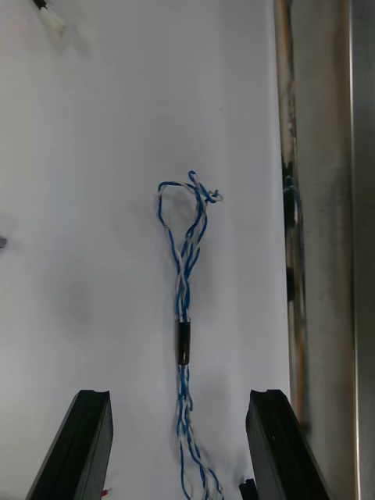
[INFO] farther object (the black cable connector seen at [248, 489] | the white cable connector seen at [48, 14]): The black cable connector
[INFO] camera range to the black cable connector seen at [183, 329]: 5 inches
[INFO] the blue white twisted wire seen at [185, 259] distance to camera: 5 inches
